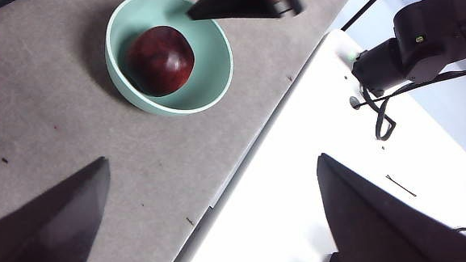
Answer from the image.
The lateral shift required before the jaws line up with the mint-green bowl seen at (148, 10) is 0.066 metres to the left.
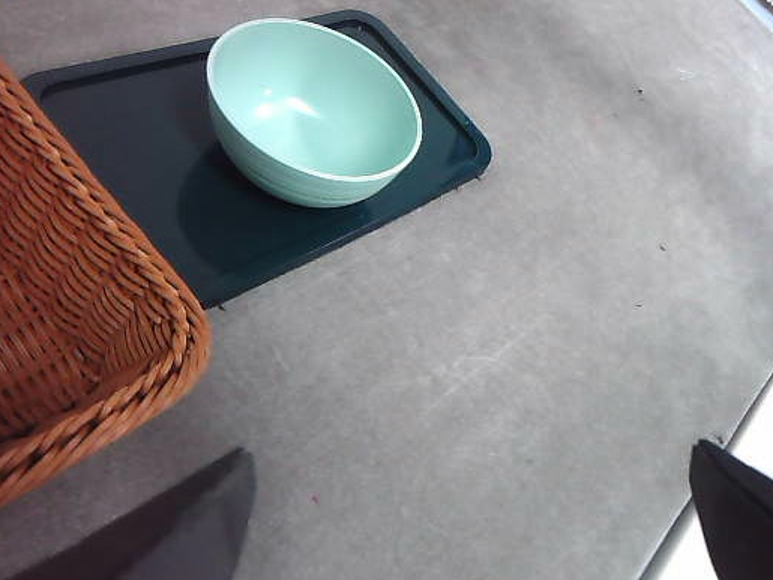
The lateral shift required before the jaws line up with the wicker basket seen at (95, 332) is 0.166 metres to the left.
